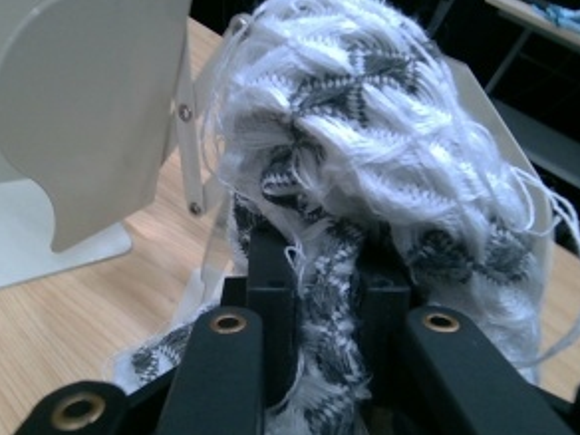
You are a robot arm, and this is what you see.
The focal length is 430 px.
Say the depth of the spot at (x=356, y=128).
3.1 inches
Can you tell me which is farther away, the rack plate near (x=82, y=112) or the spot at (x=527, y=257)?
the rack plate near (x=82, y=112)
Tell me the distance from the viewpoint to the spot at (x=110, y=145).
9.0 inches
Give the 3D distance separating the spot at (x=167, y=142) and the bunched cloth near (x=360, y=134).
8.1 inches
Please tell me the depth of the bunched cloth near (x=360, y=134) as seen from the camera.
3.1 inches
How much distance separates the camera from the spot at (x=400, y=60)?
3.3 inches
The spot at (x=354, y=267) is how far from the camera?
3.2 inches
